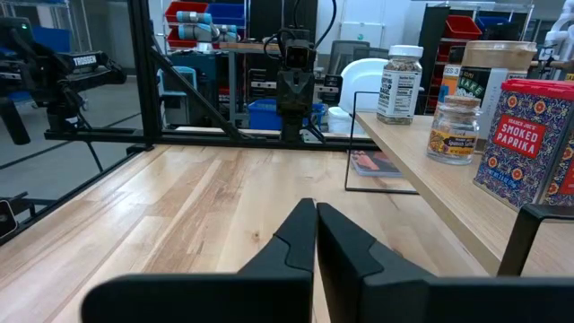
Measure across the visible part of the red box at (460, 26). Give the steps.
Physical size ≈ 51.2 cm
Endpoints: (445, 25), (479, 29)
Size in pixels = sqrt((479 - 445)^2 + (29 - 25)^2) = 34 px
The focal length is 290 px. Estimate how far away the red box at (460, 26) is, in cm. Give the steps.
Distance from the camera = focal length * physical size / size in pixels = 290 * 51.2 / 34 = 436.7 cm
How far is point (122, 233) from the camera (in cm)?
39.4
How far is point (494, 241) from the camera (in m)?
0.159
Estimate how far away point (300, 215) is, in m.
0.091
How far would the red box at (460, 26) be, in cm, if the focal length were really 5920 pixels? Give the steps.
Distance from the camera = focal length * physical size / size in pixels = 5920 * 51.2 / 34 = 8914.8 cm
